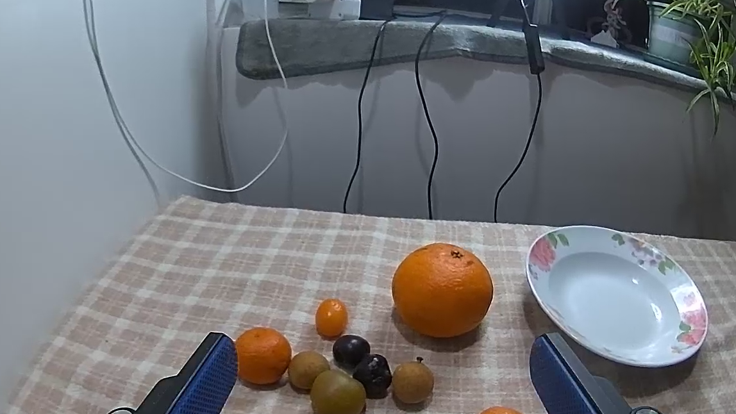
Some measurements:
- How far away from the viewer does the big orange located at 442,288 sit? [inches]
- 10.2 in.
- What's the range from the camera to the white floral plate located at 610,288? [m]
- 0.321 m.
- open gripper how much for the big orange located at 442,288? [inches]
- 2.8 in.
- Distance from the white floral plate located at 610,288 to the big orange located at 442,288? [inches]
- 7.2 in.
